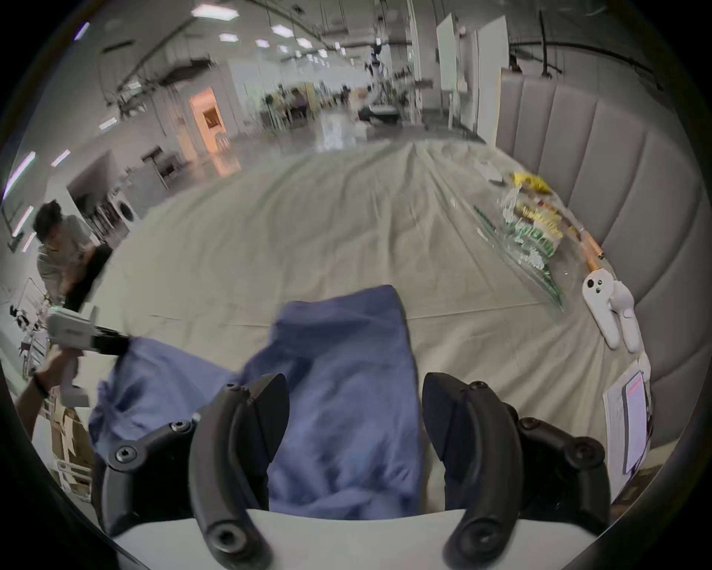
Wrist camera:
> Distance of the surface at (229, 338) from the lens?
0.261 metres
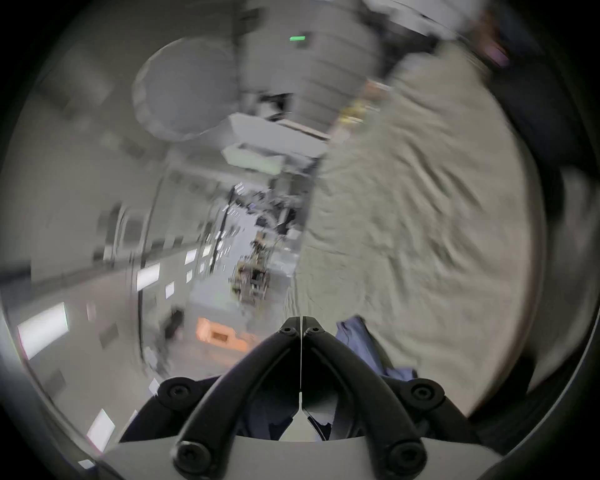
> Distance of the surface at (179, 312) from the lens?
6.066 metres
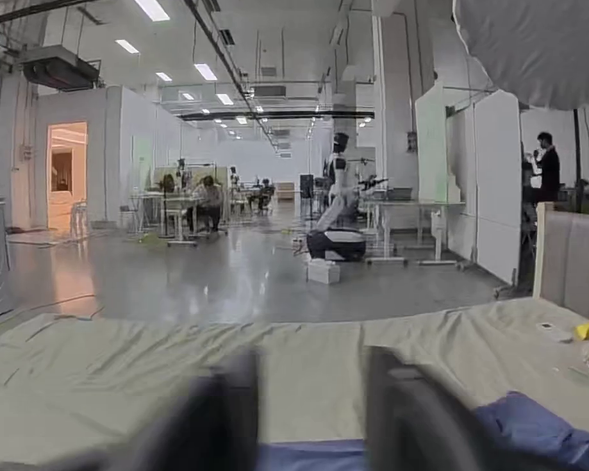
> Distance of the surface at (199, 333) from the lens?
1.147 metres
